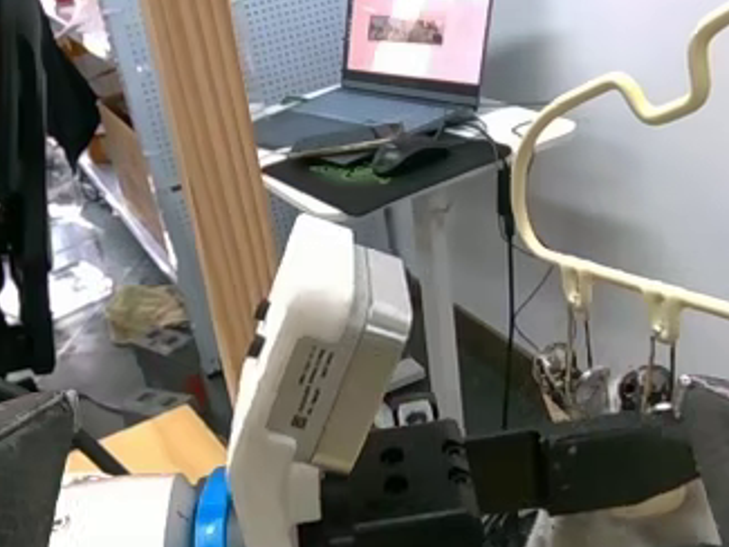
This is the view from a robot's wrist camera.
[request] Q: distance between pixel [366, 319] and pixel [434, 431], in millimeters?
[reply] About 56 mm.
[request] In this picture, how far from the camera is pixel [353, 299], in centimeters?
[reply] About 16.0 cm.
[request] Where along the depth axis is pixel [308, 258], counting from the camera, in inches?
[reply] About 6.6 in.
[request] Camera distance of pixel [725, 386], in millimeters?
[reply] About 103 mm.
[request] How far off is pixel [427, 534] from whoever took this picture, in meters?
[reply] About 0.181 m.
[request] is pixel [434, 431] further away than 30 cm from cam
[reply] Nope.
